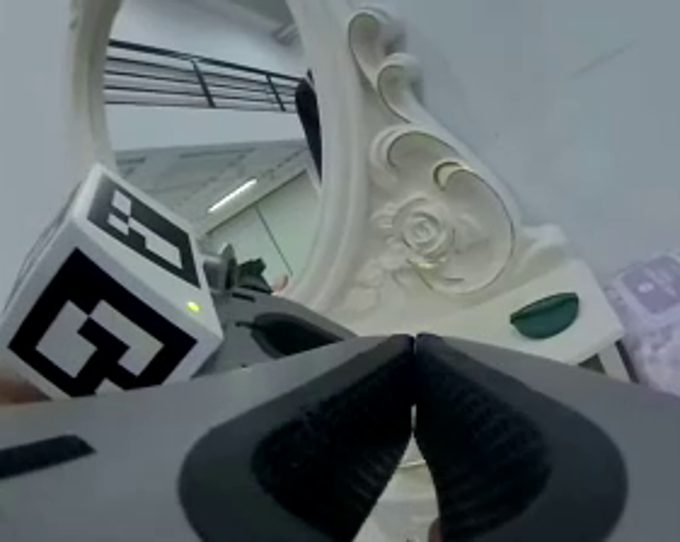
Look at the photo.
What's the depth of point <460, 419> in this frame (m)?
0.092 m

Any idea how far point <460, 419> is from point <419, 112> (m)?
0.314 m

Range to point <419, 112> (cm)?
33.3 cm

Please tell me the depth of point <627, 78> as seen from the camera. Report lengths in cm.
25.7 cm

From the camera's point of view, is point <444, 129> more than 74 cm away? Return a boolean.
false

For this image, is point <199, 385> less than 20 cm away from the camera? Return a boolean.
true

